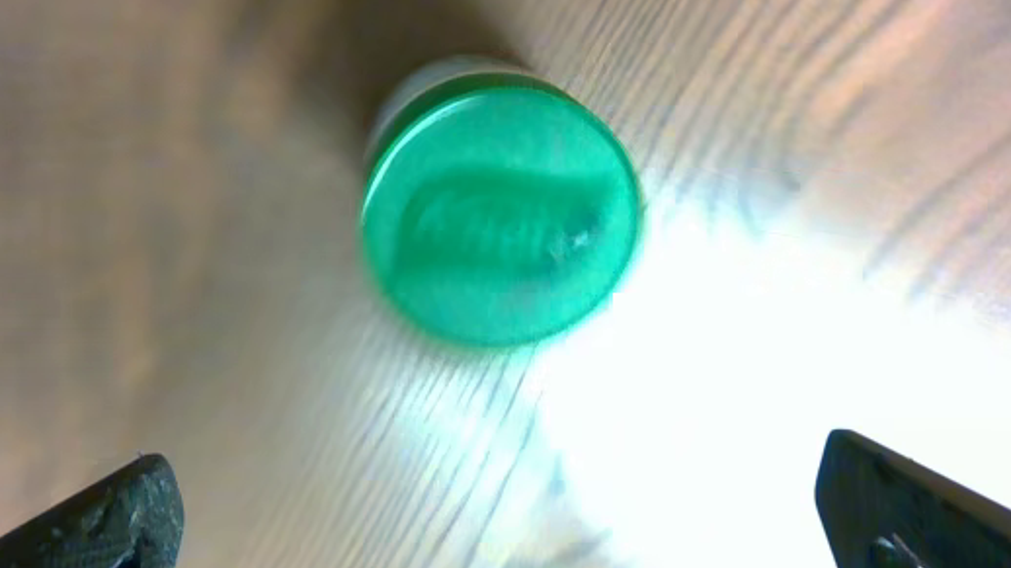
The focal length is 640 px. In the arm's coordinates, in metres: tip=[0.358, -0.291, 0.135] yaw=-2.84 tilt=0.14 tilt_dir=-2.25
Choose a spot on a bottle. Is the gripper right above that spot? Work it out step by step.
Bottle: at (498, 211)
Spot straight below the gripper: (452, 316)
Gap right in the image ≈ 0.011 m
Gap up in the image ≈ 0.026 m
Image right, in the arm's axes = (cos(yaw), sin(yaw)) = (cos(-2.84), sin(-2.84)) = (-0.955, -0.297)
Image up, in the arm's axes = (-sin(yaw), cos(yaw)) = (0.297, -0.955)
Move = gap right * image right + gap up * image up = 0.011 * (-0.955, -0.297) + 0.026 * (0.297, -0.955) = (-0.003, -0.028) m
Target = tip + move = (0.358, -0.291) + (-0.003, -0.028) = (0.355, -0.319) m
Length of the move = sqrt((-0.003)^2 + (-0.028)^2) = 0.028 m
Lined up (within 0.02 m)? 0.028 >= 0.02, so no
